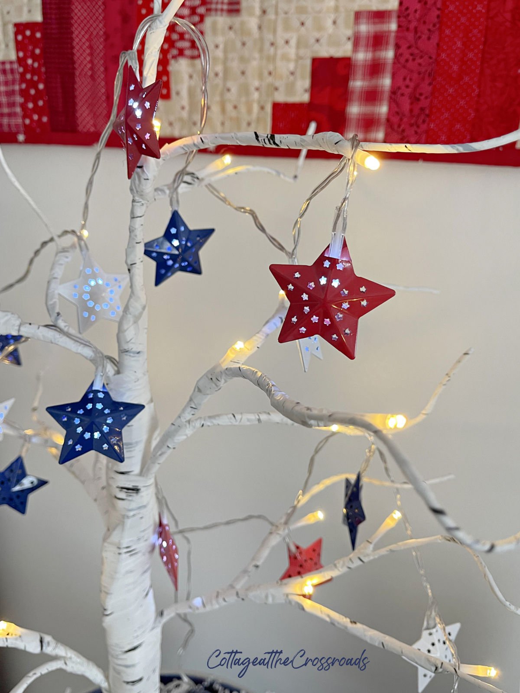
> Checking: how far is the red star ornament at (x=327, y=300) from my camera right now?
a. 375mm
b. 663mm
a.
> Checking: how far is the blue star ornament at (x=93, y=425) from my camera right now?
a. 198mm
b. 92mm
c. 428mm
c.
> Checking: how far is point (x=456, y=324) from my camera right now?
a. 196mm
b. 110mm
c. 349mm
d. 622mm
d.
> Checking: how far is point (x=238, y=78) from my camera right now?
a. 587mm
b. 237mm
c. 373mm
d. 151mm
a.
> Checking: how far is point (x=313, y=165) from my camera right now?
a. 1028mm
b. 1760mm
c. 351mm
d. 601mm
d.
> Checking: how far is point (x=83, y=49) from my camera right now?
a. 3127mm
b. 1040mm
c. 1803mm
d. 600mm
d.
